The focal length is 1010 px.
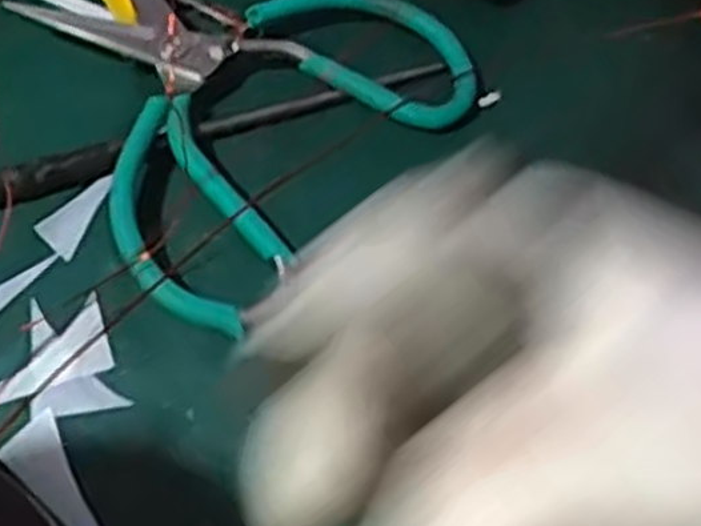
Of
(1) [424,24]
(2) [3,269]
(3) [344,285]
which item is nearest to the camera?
(3) [344,285]

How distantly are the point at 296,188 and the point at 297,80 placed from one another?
5.0 centimetres

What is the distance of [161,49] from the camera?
0.407 meters

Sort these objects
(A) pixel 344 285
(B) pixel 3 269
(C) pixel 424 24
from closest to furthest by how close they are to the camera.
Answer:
1. (A) pixel 344 285
2. (B) pixel 3 269
3. (C) pixel 424 24

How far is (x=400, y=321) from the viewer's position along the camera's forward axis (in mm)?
136

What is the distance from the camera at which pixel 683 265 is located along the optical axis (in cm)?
14.5

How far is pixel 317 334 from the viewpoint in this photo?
0.137 meters

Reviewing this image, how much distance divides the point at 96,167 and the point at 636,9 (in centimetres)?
24.1

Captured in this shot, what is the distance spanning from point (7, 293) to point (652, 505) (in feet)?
0.993

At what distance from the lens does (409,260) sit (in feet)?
0.439

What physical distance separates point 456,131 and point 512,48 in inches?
2.14

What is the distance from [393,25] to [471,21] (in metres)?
0.035

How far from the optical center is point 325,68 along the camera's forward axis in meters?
0.410

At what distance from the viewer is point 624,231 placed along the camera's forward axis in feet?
0.464

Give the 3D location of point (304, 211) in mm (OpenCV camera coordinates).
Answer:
(-18, -20, 394)

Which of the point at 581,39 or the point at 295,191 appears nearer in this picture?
the point at 295,191

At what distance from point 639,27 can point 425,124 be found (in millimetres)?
112

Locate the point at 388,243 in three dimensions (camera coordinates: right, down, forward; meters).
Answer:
(0.005, -0.003, 0.136)

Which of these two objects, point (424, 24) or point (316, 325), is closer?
point (316, 325)

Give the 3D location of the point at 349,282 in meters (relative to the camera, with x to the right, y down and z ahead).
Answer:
(0.000, 0.003, 0.136)

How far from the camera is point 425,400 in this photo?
138 millimetres

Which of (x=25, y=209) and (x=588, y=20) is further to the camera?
(x=588, y=20)

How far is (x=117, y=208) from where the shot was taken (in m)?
0.372
